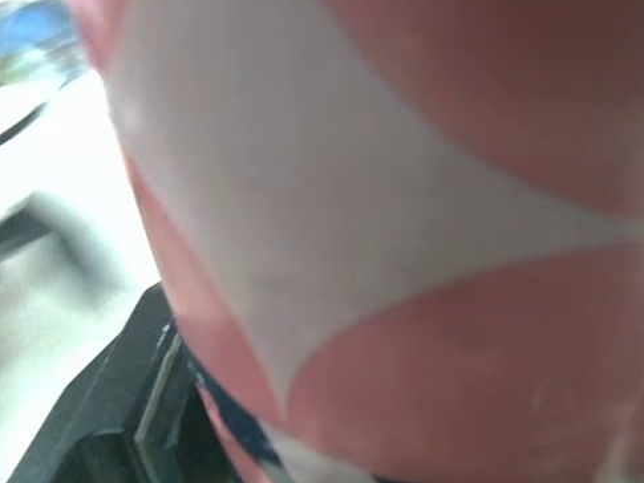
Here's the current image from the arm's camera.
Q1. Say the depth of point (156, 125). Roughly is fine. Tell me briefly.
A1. Estimated at 5 cm.

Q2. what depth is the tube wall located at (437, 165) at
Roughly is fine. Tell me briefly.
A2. Close to 4 cm.

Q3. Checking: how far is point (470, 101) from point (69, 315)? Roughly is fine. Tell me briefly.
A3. That's roughly 23 cm.

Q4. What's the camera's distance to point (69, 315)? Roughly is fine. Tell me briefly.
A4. The depth is 23 cm.

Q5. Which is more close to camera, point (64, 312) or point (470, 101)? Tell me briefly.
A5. Closer: point (470, 101)

